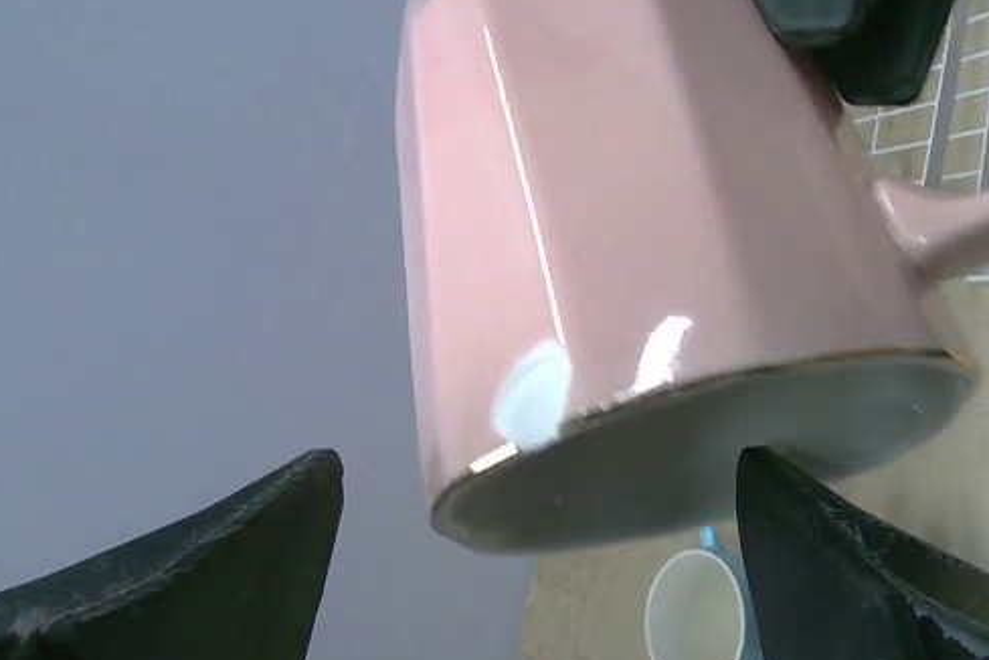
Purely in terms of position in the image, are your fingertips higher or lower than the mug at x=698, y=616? higher
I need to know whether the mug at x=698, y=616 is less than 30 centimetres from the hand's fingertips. no
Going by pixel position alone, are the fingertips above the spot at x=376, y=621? yes
